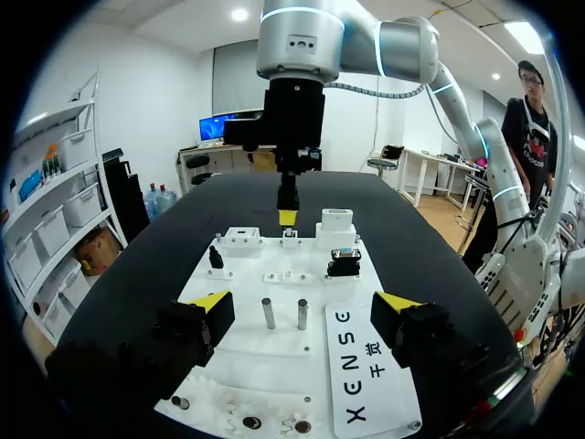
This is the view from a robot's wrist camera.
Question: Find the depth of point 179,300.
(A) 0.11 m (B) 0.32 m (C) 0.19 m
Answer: C

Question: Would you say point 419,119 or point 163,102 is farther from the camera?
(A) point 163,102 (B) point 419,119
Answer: B

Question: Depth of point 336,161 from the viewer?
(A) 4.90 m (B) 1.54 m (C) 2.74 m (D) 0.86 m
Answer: C

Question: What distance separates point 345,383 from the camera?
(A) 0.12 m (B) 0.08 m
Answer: A

